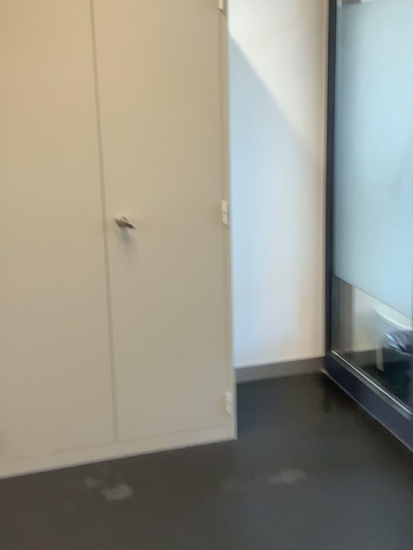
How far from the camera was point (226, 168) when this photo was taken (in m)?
3.38

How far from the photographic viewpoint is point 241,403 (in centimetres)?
355

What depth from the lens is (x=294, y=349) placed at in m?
3.80

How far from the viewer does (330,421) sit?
3.37 m

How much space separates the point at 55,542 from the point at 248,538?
0.63 m

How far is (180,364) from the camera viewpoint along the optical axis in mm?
3046

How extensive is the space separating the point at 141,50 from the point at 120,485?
160 centimetres

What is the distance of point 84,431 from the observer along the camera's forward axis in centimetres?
301

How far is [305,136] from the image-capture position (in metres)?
3.50

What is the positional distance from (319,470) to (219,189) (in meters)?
1.13

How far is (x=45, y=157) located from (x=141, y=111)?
39cm

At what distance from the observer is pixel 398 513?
2676mm

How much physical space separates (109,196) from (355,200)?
1.34 metres

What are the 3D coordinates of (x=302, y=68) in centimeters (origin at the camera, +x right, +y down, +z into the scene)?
(43, -94, 341)

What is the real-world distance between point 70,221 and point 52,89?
0.48 meters

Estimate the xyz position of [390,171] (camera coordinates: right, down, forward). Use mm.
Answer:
(831, -467, 3433)

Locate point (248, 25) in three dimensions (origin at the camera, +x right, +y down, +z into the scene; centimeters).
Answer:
(19, -110, 330)

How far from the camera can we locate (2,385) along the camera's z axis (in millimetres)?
2846
